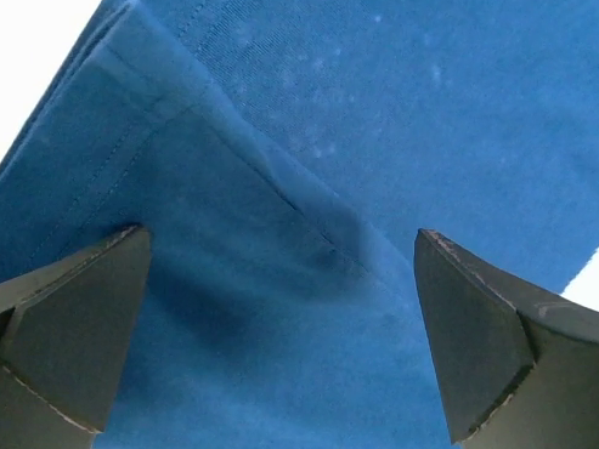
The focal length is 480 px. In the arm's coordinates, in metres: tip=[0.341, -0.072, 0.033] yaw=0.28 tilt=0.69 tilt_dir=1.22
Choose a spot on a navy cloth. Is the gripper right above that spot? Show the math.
Navy cloth: at (468, 58)
Going straight down, the gripper lands at: (267, 227)
Error right in the picture ≈ 0.083 m
Error up in the picture ≈ 0.050 m
Picture right, in the arm's axes = (cos(yaw), sin(yaw)) = (cos(0.28), sin(0.28)) = (0.961, 0.276)
Picture up, in the arm's axes = (-sin(yaw), cos(yaw)) = (-0.276, 0.961)
Move = error right × picture right + error up × picture up = 0.083 × (0.961, 0.276) + 0.050 × (-0.276, 0.961) = (0.066, 0.071) m
Target = tip + move = (0.341, -0.072) + (0.066, 0.071) = (0.407, -0.001) m
Length of the move = √(0.066² + 0.071²) = 0.097 m
Lined up (within 0.02 m)? 0.097 ≥ 0.02, so no
